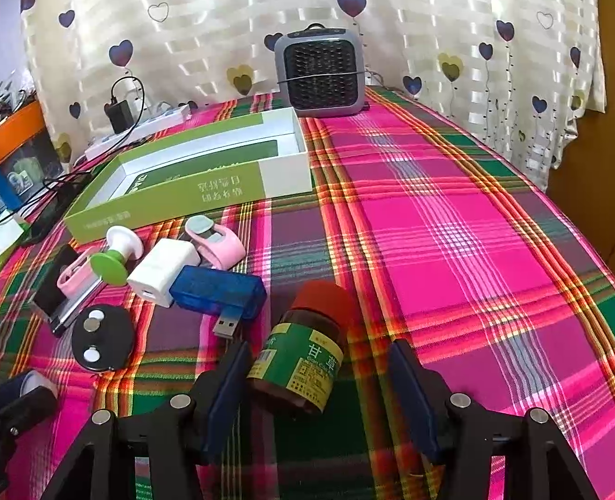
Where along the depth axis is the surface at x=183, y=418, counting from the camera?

Approximately 6.5cm

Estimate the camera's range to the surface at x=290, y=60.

Approximately 31.8cm

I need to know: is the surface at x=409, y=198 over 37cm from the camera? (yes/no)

No

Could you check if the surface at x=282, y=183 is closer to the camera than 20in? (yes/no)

Yes

